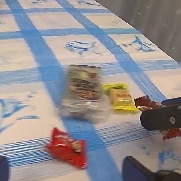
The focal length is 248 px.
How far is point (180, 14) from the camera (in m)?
0.960
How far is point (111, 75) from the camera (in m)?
0.319
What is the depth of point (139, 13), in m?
0.981
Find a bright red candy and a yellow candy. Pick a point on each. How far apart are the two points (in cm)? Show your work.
Bright red candy: pixel (67, 148), depth ≈ 20.5 cm
Yellow candy: pixel (120, 98), depth ≈ 27.0 cm
Difference in the image plane ≈ 7.2 cm
Depth difference = 27.0 − 20.5 = 6.5 cm
Total distance = √(difference in the image plane² + depth difference²) = √(7.2² + 6.5²) = 9.7 cm
